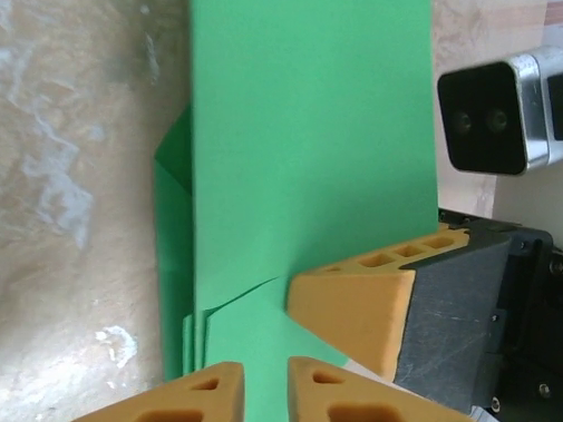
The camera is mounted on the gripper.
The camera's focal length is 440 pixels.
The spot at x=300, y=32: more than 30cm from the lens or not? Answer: No
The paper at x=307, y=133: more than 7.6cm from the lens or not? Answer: Yes
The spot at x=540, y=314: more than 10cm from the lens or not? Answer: Yes
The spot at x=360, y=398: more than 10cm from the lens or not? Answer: No
